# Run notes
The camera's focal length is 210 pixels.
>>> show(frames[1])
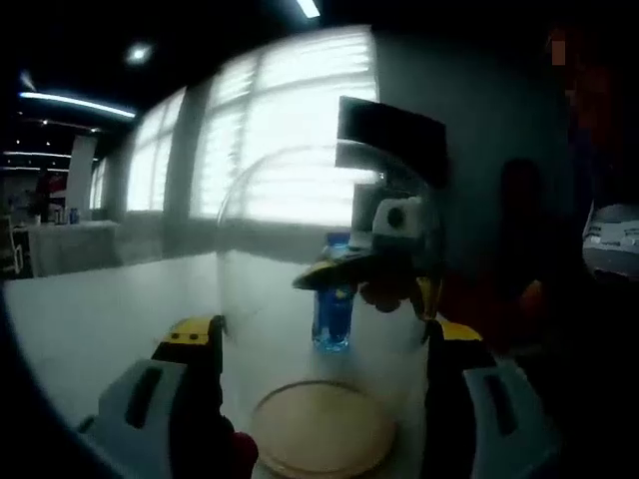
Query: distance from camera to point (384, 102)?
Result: 1.21 m
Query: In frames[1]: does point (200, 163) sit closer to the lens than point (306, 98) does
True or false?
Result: False
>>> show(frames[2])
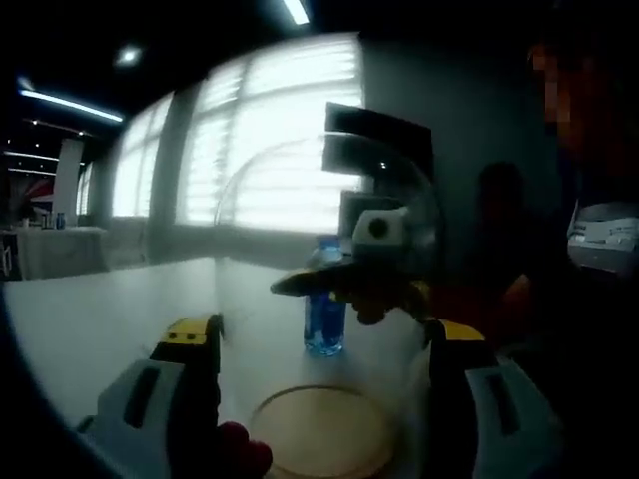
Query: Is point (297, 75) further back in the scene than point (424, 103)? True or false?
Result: True
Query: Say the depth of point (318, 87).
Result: 1.40 m
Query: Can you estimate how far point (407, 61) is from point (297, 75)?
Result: 0.94 m
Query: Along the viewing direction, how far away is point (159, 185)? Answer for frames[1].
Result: 2.07 m
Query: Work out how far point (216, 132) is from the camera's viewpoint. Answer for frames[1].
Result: 1.74 m
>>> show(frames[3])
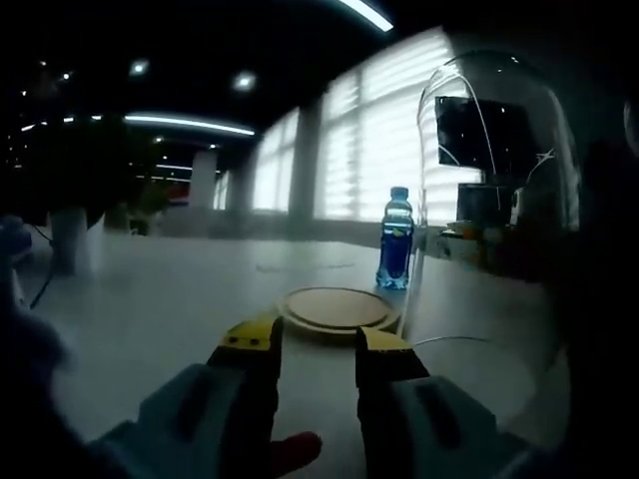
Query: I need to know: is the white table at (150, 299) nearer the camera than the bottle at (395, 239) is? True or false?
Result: True
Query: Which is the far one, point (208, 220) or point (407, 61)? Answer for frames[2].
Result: Point (208, 220)
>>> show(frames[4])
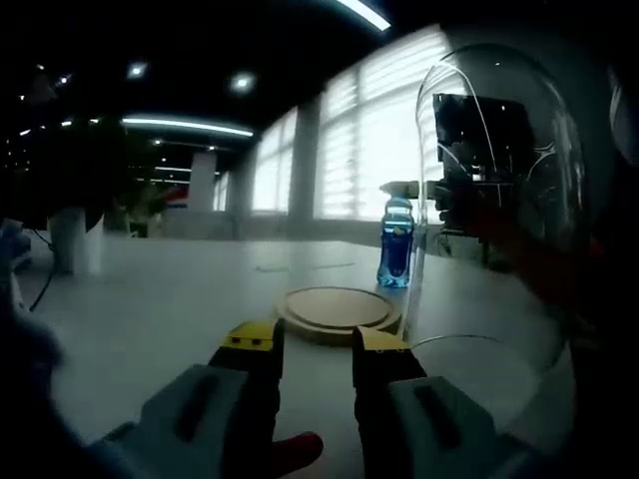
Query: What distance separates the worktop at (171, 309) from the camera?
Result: 0.22 m
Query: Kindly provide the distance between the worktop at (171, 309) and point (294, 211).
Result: 2.63 m
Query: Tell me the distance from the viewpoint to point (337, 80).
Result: 2.25 m
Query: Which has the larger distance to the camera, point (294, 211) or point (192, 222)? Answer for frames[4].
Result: Point (294, 211)
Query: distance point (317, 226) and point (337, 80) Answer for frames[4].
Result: 1.93 m
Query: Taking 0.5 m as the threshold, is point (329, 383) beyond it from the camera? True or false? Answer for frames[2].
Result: False
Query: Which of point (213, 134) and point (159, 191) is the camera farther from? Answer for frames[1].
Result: Point (159, 191)
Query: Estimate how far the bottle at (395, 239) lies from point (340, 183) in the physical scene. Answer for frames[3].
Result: 1.80 m
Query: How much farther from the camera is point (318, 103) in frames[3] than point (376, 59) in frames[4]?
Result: 0.90 m
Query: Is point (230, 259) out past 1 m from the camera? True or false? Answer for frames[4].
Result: False
